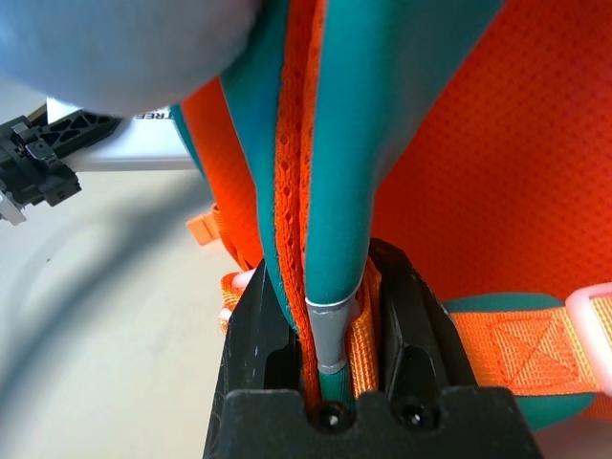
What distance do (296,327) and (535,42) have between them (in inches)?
3.54

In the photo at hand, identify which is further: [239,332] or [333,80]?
[239,332]

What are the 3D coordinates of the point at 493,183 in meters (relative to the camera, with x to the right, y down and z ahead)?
(0.059, -0.014, 0.114)

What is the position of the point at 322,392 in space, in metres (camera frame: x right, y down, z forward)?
(0.005, 0.036, 0.083)

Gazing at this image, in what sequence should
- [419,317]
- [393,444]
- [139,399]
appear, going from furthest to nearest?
[139,399]
[419,317]
[393,444]

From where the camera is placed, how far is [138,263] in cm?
40.4

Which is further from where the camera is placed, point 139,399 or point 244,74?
point 139,399

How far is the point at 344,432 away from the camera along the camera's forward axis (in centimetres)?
5.7

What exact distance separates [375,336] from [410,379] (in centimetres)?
1.3

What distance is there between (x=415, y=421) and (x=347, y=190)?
0.04m

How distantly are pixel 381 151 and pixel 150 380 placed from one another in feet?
0.94

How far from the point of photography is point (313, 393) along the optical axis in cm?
8.1

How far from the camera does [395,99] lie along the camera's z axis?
2.42 inches

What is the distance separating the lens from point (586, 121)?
3.92 inches

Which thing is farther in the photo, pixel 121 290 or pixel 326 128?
pixel 121 290

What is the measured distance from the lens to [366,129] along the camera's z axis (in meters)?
0.06

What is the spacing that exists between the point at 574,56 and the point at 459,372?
3.28 inches

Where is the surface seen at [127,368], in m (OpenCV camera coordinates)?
(-0.140, 0.113, 0.303)

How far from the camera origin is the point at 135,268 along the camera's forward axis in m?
0.40

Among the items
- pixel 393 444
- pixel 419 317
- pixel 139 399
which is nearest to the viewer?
pixel 393 444

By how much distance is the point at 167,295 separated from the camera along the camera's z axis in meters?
0.35

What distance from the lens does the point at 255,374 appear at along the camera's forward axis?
2.73 inches
